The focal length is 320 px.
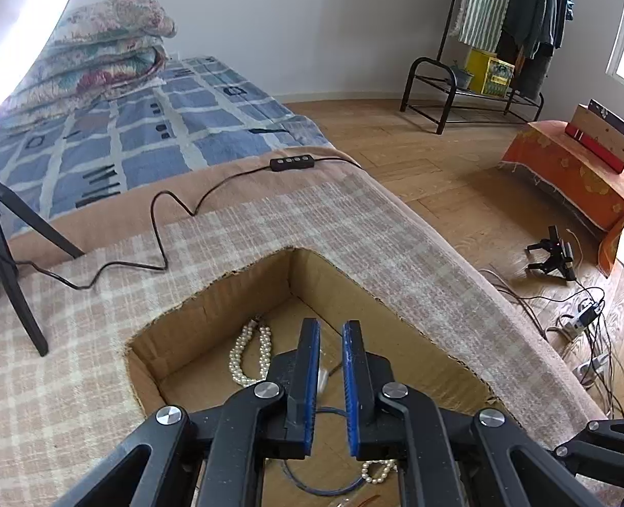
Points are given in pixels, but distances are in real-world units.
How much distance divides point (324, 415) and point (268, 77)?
159.8 centimetres

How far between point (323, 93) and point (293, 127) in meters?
1.229

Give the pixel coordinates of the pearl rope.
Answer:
[252, 353]

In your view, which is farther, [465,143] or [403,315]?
[465,143]

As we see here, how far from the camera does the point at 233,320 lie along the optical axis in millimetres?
251

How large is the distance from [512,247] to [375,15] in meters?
1.444

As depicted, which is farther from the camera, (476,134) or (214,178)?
(476,134)

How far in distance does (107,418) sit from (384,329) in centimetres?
24.0

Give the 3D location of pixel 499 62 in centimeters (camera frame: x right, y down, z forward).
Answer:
(116.8, -121.3, 145.5)

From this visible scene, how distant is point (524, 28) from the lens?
1.234m

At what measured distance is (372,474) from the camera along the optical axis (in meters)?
0.185

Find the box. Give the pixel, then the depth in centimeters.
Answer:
(206, 305), 22.5 centimeters

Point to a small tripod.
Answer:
[1,244]

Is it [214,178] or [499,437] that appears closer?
[499,437]

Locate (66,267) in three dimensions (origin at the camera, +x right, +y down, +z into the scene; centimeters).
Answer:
(-28.8, 1.7, 28.6)

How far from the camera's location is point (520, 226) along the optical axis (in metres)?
1.028

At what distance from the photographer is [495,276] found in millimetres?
817

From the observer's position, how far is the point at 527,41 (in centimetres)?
128.2

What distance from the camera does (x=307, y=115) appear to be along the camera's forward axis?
1.488 meters

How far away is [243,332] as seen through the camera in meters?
0.250
